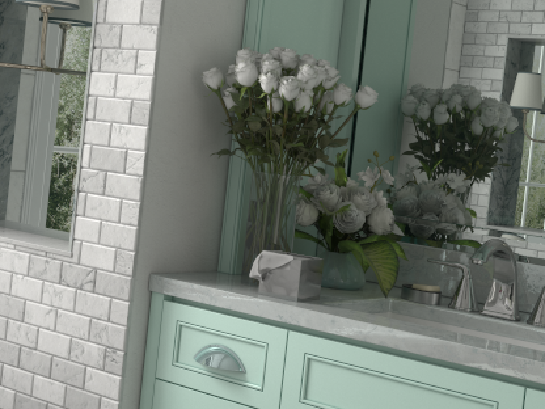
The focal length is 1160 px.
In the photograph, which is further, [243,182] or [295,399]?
[243,182]

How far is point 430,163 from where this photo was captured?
3.46m

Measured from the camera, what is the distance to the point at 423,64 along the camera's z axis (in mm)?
3479

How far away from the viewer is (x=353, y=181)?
3318 millimetres

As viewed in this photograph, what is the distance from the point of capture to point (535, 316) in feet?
10.0

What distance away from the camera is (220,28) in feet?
10.6

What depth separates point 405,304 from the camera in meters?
3.24

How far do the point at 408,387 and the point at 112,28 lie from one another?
123cm

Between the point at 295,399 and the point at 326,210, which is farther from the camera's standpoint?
the point at 326,210

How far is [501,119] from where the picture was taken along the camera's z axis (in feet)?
11.0

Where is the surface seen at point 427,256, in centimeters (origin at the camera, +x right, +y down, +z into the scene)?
(44, 15, 345)

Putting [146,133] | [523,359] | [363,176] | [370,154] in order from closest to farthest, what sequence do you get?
[523,359] → [146,133] → [363,176] → [370,154]

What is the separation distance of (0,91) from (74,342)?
937 millimetres

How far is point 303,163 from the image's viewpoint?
313 cm

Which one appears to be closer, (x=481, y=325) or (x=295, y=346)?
(x=295, y=346)

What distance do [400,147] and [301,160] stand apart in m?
0.48

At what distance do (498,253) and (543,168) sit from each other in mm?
334

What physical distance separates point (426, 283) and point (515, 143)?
0.48 m

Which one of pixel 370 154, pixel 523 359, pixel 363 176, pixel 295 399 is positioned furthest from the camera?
pixel 370 154

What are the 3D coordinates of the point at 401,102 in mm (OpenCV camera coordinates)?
(379, -303, 3520)

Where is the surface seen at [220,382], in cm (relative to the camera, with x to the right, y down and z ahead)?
(-13, 45, 299)

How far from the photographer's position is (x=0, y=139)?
365 centimetres

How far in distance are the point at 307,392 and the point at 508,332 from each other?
1.88 feet
